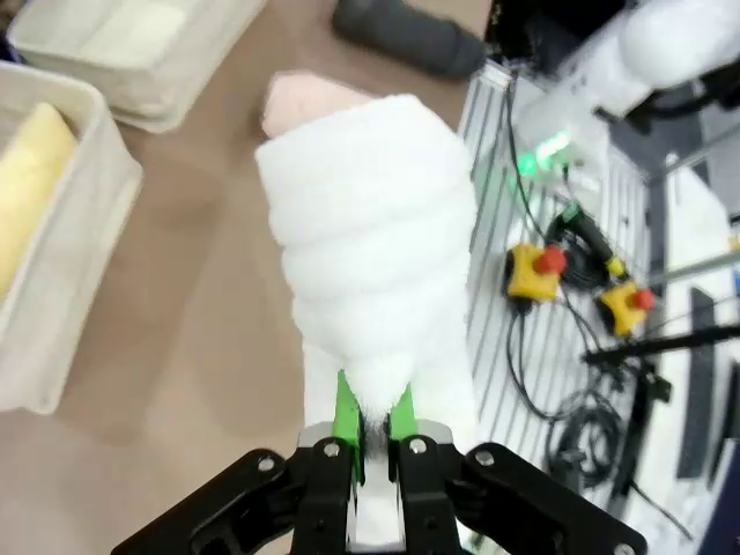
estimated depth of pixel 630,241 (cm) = 76.2
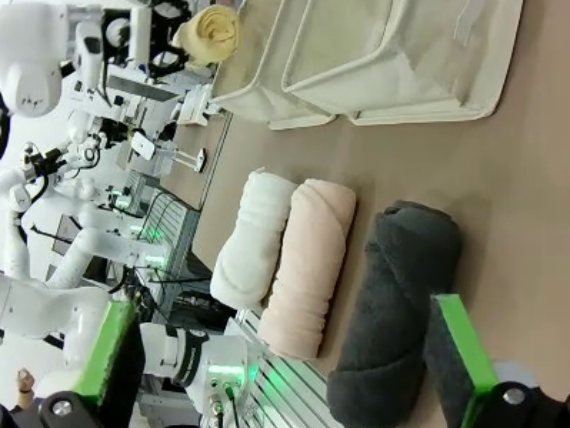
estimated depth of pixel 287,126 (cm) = 92.0
